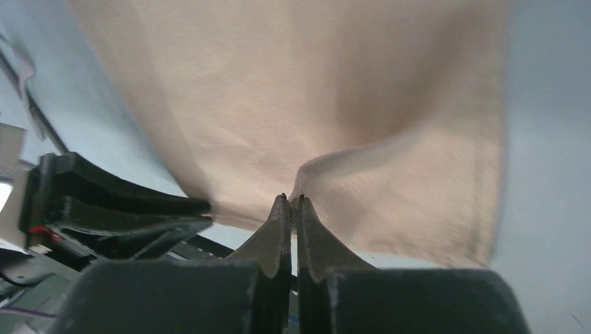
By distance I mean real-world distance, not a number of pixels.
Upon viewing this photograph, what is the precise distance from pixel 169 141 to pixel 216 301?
0.251m

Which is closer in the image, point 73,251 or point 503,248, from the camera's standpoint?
point 503,248

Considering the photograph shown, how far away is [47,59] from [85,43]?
0.272ft

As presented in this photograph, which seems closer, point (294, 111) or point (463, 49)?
point (463, 49)

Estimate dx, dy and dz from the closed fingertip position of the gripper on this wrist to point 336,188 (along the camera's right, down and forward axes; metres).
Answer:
(0.027, -0.003, 0.045)

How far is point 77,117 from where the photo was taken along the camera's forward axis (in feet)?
1.086

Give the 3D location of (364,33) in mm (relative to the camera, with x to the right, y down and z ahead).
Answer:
(30, -61, 136)

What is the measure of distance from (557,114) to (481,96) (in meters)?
0.028

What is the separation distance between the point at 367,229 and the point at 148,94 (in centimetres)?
19.5

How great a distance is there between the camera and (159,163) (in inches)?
11.81

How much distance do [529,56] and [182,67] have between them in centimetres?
18.9

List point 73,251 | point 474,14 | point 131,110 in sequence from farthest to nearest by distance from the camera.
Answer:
point 131,110, point 73,251, point 474,14

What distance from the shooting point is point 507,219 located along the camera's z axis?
0.154 metres

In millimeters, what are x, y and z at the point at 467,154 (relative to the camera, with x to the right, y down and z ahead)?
(82, -6, 145)

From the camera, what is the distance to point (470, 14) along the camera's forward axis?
0.373ft

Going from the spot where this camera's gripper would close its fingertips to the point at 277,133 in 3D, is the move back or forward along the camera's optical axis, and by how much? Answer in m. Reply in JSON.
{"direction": "forward", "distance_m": 0.047}

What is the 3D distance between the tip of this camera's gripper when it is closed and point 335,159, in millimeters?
41

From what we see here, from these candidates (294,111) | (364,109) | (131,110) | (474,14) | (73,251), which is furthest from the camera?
(131,110)

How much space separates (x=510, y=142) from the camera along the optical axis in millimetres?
133

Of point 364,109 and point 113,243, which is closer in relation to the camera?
point 364,109

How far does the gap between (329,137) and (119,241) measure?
7.31 inches

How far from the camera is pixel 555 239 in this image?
5.84 inches

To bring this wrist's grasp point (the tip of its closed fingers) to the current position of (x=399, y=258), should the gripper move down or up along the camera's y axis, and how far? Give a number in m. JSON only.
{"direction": "down", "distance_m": 0.046}

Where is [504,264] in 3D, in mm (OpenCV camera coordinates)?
(119, 56, 171)

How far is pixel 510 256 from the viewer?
0.546 feet

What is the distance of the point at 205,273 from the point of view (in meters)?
0.033

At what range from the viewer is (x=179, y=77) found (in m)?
0.207
